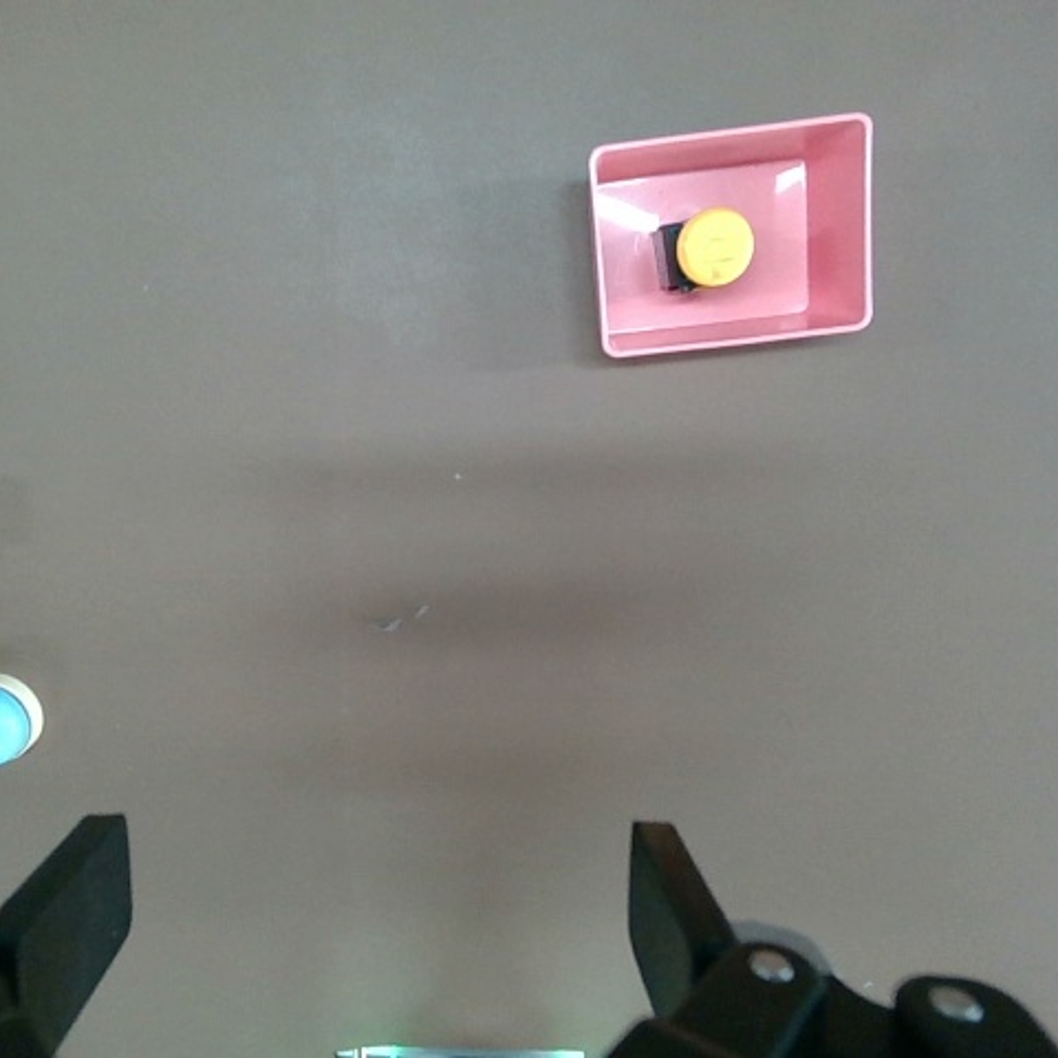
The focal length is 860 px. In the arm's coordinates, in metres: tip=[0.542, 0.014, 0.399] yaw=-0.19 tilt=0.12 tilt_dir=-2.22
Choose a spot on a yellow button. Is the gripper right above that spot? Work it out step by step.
Yellow button: at (715, 241)
Where the gripper would land: (453, 488)
Gap right in the picture ~ 0.137 m
Gap up in the picture ~ 0.144 m
Picture right, in the arm's axes = (cos(yaw), sin(yaw)) = (cos(-0.19), sin(-0.19)) = (0.982, -0.189)
Picture up, in the arm's axes = (-sin(yaw), cos(yaw)) = (0.189, 0.982)
Move = gap right * picture right + gap up * picture up = 0.137 * (0.982, -0.189) + 0.144 * (0.189, 0.982) = (0.162, 0.116) m
Goal = tip + move = (0.542, 0.014) + (0.162, 0.116) = (0.704, 0.130) m
Distance to move = sqrt(0.162**2 + 0.116**2) = 0.199 m
Lined up (within 0.02 m)? 0.199 >= 0.02, so no
